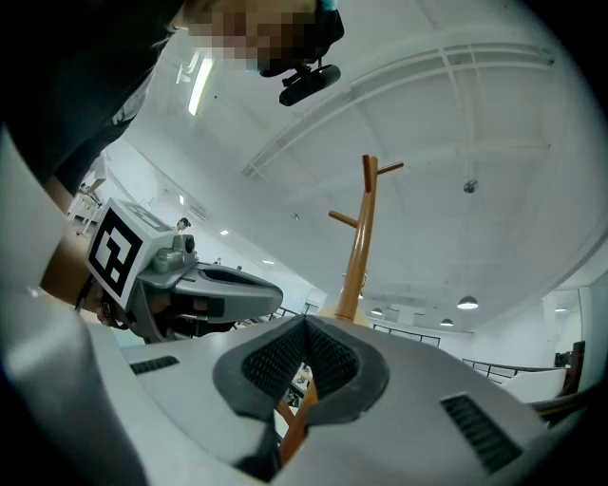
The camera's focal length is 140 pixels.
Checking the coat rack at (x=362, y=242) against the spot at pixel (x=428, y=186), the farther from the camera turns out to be the spot at pixel (x=428, y=186).
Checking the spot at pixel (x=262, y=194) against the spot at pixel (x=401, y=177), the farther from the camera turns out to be the spot at pixel (x=262, y=194).
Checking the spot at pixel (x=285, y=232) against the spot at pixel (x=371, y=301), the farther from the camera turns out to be the spot at pixel (x=371, y=301).
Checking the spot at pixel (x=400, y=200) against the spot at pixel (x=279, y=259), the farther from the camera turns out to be the spot at pixel (x=279, y=259).
